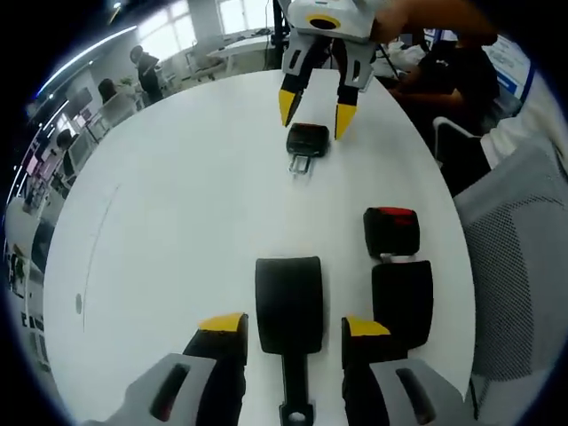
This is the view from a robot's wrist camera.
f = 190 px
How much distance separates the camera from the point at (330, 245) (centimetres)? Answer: Somewhere near 17.1 centimetres.
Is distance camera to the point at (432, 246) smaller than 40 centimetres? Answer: yes
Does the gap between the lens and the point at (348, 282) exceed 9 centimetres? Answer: yes
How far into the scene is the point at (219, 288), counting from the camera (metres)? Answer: Somewhere near 0.157 metres.
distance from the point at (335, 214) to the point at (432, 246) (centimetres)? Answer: Roughly 11.8 centimetres.
